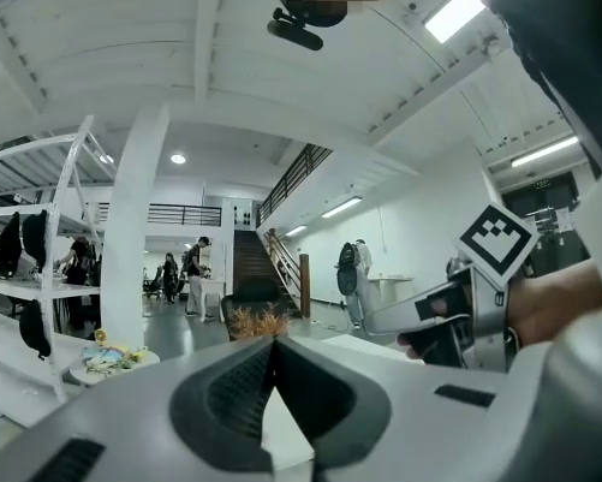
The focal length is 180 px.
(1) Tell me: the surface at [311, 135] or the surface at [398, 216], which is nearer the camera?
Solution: the surface at [311, 135]
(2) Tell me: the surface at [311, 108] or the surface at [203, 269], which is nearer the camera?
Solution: the surface at [311, 108]
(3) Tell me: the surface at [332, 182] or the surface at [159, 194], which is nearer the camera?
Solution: the surface at [332, 182]
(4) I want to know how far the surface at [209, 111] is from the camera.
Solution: 4.2 ft
